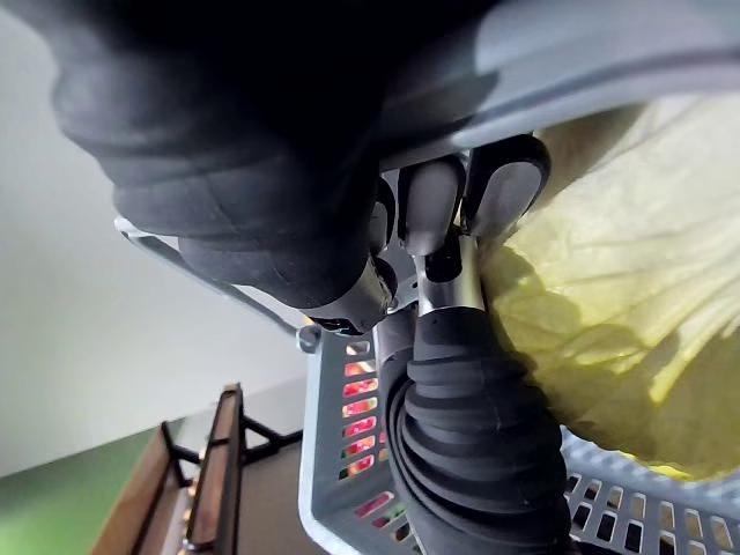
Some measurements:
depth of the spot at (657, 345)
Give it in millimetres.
136 mm
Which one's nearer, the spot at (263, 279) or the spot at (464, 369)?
the spot at (263, 279)
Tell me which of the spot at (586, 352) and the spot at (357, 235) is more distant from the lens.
the spot at (586, 352)
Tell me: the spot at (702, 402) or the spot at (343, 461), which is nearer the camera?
the spot at (702, 402)
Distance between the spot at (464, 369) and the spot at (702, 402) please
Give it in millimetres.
88 mm
